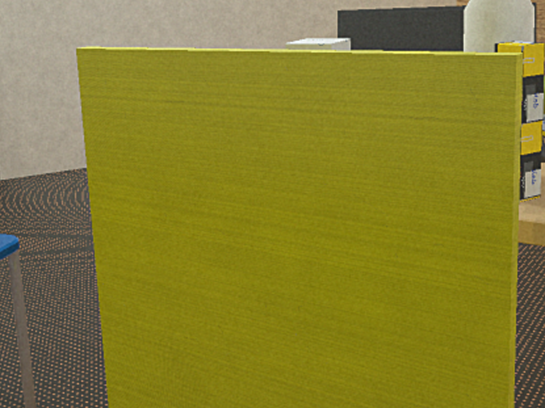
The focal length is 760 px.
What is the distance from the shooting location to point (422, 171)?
0.712m

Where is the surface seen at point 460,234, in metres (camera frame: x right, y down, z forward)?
(0.171, 0.027, 0.710)

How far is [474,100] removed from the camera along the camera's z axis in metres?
0.667

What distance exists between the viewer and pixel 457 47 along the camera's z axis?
137.4 centimetres

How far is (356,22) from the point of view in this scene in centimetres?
141.3

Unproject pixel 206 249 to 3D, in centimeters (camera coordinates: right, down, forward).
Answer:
(-7.6, 5.3, 88.1)

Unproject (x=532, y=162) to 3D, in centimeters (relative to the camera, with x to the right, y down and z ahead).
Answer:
(32.2, -5.3, 95.8)

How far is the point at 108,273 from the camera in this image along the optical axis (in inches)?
38.68

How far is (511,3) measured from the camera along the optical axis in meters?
0.962

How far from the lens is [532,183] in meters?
0.967

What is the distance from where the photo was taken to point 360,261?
2.542 ft

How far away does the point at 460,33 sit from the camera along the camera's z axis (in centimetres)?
137.1
